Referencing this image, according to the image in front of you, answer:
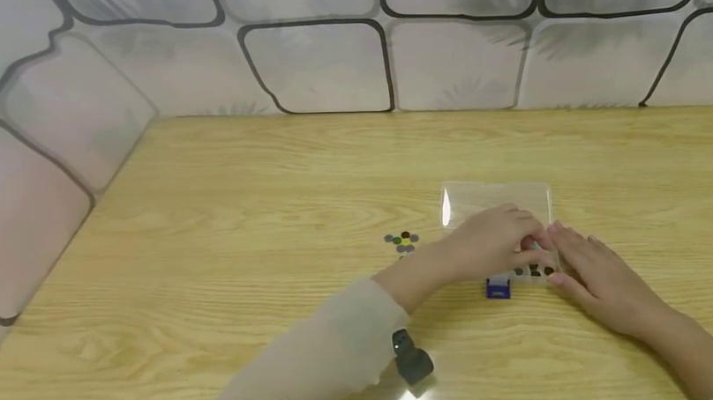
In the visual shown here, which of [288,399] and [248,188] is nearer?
[288,399]

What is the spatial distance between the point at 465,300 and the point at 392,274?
0.126m

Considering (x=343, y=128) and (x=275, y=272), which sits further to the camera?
(x=343, y=128)

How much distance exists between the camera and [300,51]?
23.21 inches

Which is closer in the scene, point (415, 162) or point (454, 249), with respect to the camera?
point (454, 249)

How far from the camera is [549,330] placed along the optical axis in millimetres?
432

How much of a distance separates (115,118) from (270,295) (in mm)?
378

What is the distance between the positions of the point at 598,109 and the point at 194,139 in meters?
0.640

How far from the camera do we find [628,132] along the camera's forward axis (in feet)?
1.898

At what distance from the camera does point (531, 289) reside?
0.459 meters

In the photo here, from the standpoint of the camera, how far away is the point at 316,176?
0.620 meters

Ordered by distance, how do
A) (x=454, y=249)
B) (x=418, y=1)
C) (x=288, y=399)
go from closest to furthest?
(x=288, y=399), (x=454, y=249), (x=418, y=1)

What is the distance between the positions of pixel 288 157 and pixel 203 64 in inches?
7.27

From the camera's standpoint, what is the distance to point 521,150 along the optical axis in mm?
587

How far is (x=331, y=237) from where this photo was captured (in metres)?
0.552

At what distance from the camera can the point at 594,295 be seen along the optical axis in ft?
1.359

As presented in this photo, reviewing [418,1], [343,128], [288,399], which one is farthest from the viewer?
[343,128]

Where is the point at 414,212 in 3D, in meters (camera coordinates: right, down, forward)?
(0.075, 0.018, 0.553)

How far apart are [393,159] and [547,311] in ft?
1.010

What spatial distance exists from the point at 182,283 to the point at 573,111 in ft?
1.990

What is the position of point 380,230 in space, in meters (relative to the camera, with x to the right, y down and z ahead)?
(0.032, 0.043, 0.544)

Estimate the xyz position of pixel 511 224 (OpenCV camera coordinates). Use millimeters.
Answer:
(153, 28, 404)

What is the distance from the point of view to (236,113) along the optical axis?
73.2cm
